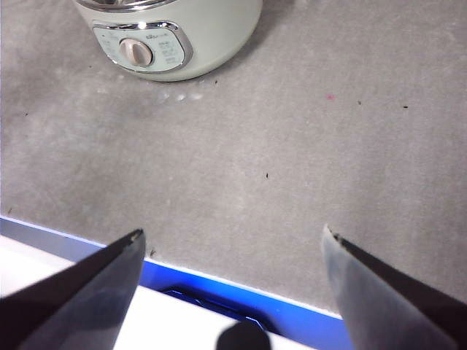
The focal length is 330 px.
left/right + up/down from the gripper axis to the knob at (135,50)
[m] left by 0.12; up by 0.07
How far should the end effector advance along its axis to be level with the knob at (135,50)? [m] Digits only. 0.31
